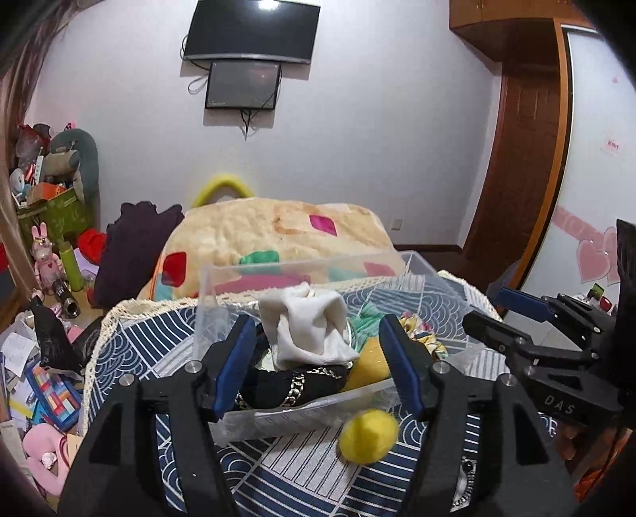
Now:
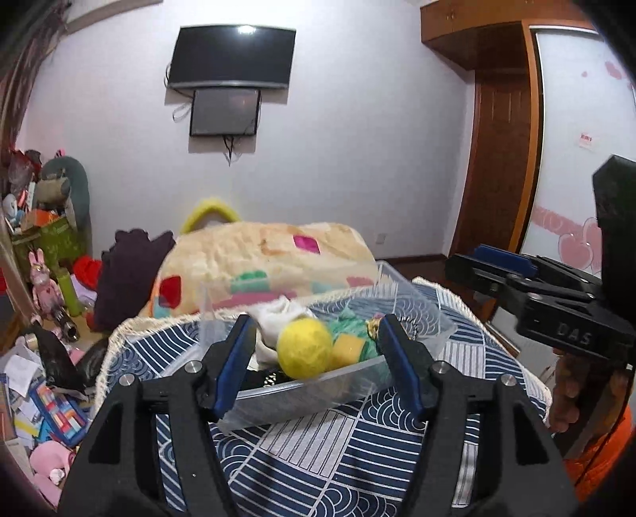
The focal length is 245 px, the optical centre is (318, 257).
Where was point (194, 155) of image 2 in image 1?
[209, 128]
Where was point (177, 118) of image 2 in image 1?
[193, 90]
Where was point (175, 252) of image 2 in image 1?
[182, 227]
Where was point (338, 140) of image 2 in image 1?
[360, 121]
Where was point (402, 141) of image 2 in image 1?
[425, 127]
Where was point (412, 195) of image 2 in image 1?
[432, 182]
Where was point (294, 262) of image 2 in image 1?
[310, 243]
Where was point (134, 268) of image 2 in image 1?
[138, 243]
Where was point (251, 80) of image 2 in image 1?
[271, 54]
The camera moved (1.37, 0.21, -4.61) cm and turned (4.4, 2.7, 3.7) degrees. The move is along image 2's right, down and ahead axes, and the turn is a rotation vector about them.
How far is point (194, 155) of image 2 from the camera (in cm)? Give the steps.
Same point in image 1: (209, 128)
Lens distortion: too large to triangulate
Depth: about 122.8 cm
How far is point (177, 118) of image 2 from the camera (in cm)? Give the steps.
Same point in image 1: (193, 90)
Lens distortion: too large to triangulate
Depth: about 108.6 cm
